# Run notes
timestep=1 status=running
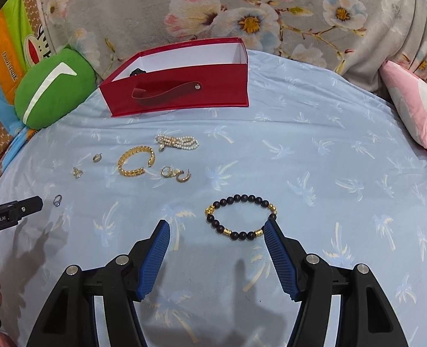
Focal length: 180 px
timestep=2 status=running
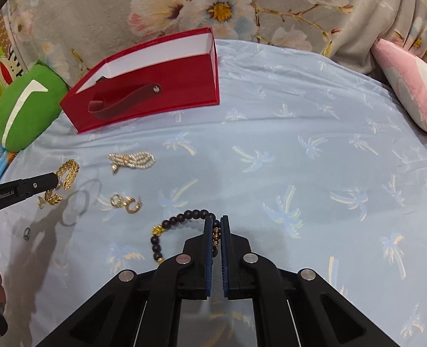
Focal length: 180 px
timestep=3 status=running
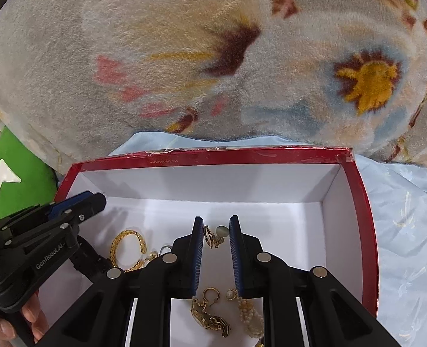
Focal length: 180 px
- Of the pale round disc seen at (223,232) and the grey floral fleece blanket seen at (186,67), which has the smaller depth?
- the grey floral fleece blanket
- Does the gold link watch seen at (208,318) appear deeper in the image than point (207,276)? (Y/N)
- N
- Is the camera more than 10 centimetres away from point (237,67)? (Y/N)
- Y
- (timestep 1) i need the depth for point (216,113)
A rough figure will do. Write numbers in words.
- thirty-four centimetres
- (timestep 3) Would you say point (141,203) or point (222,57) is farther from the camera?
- point (141,203)
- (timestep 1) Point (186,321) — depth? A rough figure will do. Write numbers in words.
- twelve centimetres
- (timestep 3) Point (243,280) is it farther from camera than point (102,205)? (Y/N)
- N
